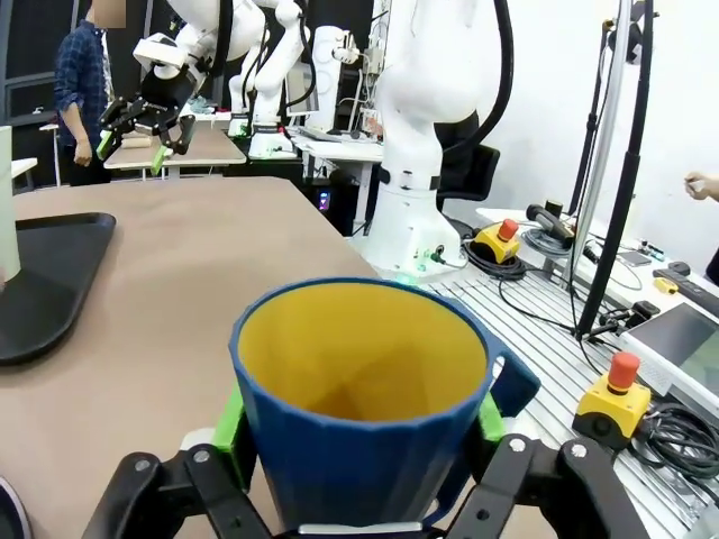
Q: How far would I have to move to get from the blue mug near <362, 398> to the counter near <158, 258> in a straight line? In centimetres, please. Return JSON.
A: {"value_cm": 33.9}
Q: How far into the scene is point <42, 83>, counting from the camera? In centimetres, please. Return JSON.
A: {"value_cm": 305.7}
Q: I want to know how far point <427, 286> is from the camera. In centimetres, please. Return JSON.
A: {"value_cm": 73.6}
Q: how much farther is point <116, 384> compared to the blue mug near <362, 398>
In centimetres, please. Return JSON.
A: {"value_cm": 7.4}
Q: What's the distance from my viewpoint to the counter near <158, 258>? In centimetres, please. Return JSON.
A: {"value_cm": 40.7}
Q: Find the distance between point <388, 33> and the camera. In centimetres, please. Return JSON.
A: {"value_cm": 397.0}
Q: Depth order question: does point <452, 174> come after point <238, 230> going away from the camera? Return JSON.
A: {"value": true}
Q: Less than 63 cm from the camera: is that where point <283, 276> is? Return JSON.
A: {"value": true}
